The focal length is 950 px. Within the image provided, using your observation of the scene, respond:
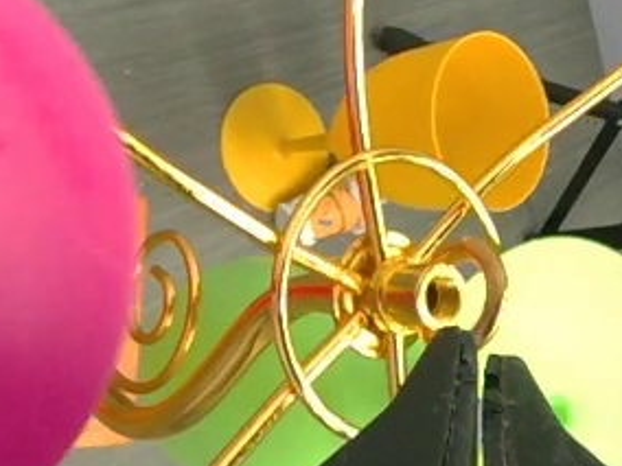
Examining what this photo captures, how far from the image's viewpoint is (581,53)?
2.482 feet

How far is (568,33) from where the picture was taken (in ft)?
2.458

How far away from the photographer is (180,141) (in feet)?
1.731

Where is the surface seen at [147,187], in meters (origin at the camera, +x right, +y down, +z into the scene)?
(-0.080, -0.024, 0.515)

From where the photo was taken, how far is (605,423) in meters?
0.197

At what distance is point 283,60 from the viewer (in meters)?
0.569

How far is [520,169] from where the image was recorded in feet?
1.500

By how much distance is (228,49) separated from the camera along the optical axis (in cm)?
54.8

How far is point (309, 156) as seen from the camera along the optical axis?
0.563 m

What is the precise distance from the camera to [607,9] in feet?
2.554
